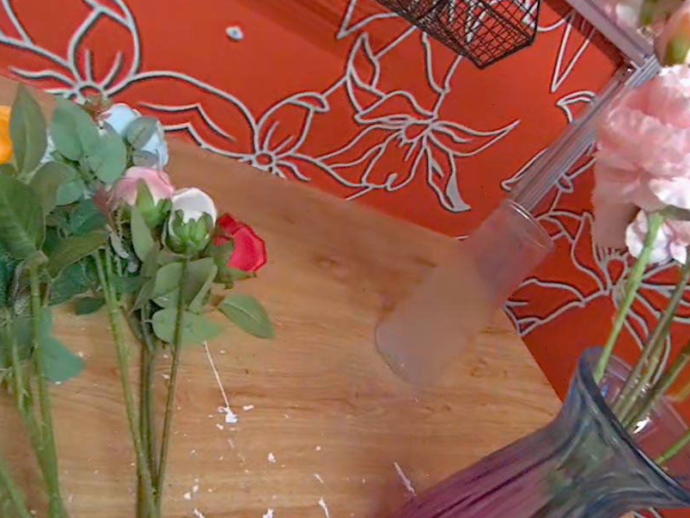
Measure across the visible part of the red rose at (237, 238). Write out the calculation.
Physical size ≈ 6.0 cm
Edges: (223, 213), (256, 270)
Apparent size = sqrt((256 - 223)^2 + (270 - 213)^2) = 66 px
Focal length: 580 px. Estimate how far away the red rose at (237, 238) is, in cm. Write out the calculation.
Depth = focal length * physical size / apparent size = 580 * 6.0 / 66 = 52.7 cm
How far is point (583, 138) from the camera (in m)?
0.943
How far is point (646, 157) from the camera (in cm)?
26.6
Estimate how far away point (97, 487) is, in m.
0.358
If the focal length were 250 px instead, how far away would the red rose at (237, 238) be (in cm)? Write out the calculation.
Depth = focal length * physical size / apparent size = 250 * 6.0 / 66 = 22.7 cm
